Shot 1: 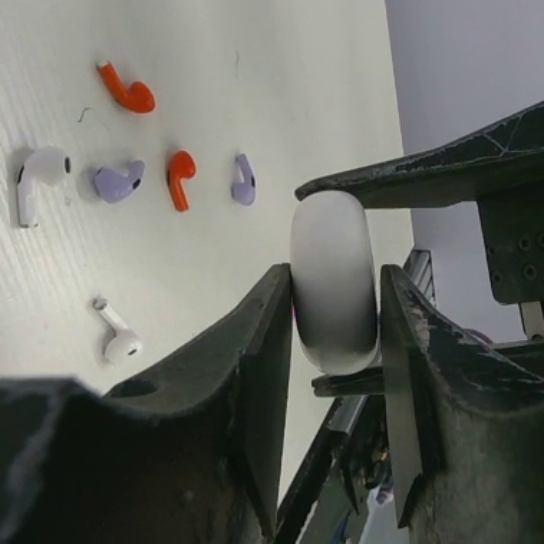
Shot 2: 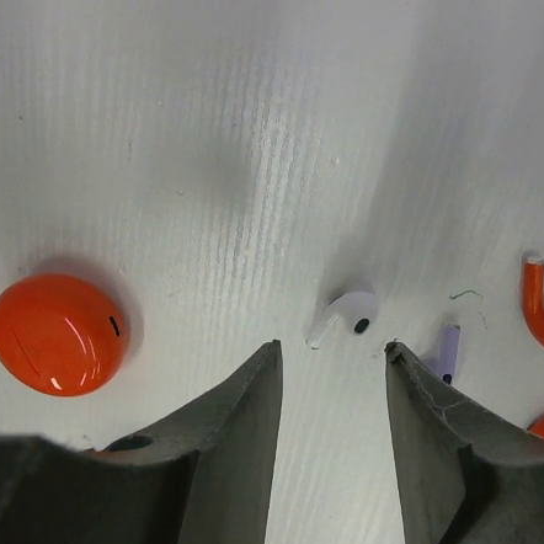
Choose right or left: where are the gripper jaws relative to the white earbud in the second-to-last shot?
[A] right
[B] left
[A] right
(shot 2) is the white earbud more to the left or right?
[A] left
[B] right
[B] right
